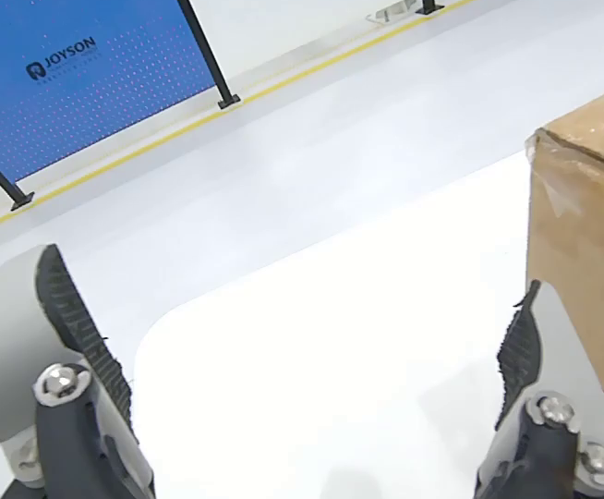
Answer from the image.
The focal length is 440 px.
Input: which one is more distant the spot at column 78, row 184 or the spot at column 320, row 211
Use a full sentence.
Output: Comparing how far the spot at column 78, row 184 and the spot at column 320, row 211 are from the camera, the farther is the spot at column 78, row 184.
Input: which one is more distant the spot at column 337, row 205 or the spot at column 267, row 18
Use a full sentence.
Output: Comparing how far the spot at column 337, row 205 and the spot at column 267, row 18 are from the camera, the farther is the spot at column 267, row 18.
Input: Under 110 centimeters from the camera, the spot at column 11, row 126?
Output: No
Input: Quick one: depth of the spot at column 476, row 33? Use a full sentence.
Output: The camera is separated from the spot at column 476, row 33 by 230 centimeters.
